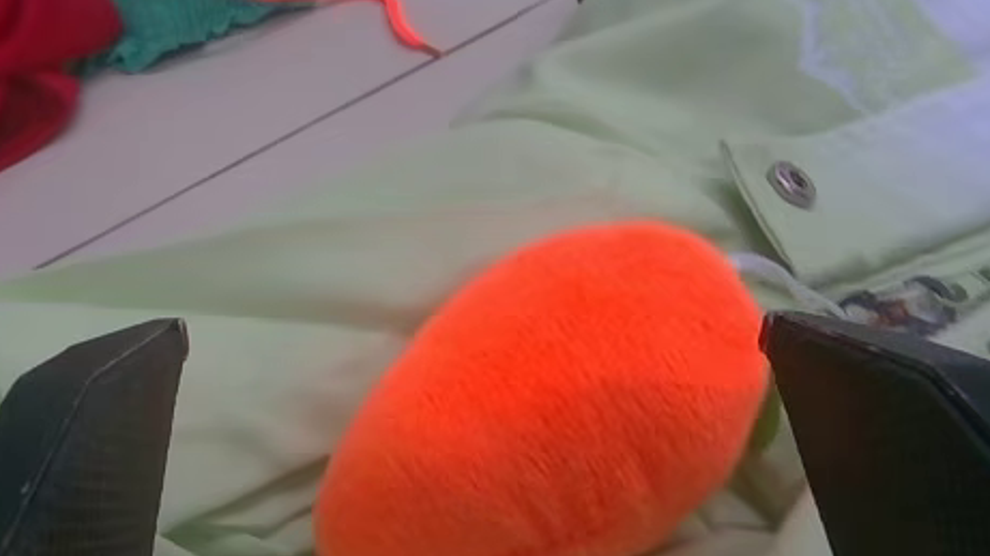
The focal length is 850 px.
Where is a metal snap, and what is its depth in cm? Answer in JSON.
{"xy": [789, 179], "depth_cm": 21.4}
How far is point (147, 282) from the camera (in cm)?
22.0
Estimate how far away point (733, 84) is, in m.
0.238
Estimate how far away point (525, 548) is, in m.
0.145
